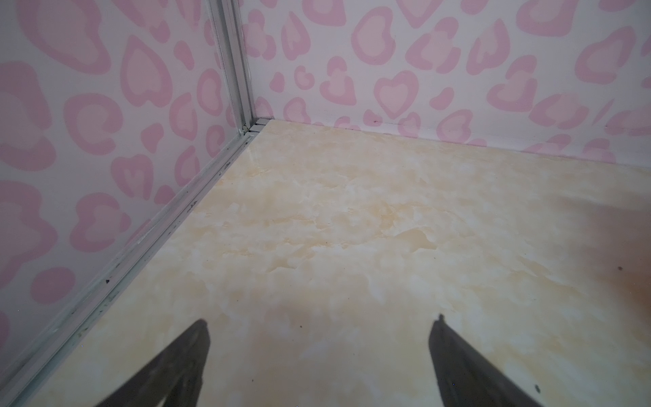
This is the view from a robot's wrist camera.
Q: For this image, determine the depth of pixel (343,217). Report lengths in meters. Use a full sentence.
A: The camera is separated from pixel (343,217) by 0.272 meters.
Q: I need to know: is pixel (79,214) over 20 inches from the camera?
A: No.
